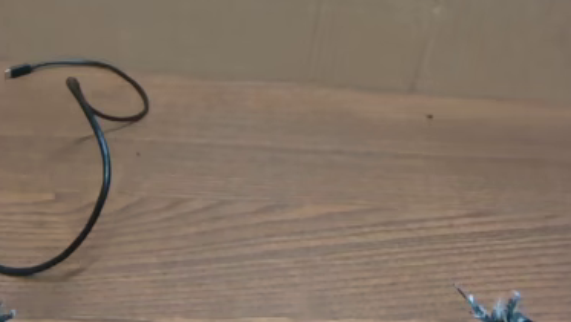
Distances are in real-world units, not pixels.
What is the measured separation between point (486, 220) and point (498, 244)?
32mm

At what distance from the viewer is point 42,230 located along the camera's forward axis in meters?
0.34

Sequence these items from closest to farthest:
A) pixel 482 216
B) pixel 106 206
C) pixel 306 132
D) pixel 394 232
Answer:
pixel 106 206, pixel 394 232, pixel 482 216, pixel 306 132

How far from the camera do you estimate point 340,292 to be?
34.2cm

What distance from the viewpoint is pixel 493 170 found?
0.52 meters

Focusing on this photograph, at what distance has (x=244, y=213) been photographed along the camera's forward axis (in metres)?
0.40

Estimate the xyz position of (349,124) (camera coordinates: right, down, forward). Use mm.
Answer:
(70, -40, 560)

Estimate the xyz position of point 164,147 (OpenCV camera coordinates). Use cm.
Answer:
(-11.3, -1.2, 45.8)

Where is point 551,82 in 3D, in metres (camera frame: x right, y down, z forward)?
(0.362, -0.108, 0.699)

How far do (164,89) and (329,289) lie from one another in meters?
0.32

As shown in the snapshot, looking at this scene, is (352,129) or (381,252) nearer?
(381,252)

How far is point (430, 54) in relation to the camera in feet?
2.13

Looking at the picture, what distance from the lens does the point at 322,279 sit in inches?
13.75

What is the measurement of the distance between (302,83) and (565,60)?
358 millimetres

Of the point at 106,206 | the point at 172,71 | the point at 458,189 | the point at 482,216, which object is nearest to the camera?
the point at 106,206

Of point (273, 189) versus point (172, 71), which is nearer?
point (273, 189)

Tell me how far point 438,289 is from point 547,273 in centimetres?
9.9

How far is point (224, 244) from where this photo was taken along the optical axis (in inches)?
14.20

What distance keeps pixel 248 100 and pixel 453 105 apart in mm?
272

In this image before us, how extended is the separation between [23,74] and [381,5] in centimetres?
42.3

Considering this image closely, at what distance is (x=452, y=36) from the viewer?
2.104ft

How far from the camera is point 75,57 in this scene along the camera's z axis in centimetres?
57.8

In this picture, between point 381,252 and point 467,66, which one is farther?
point 467,66
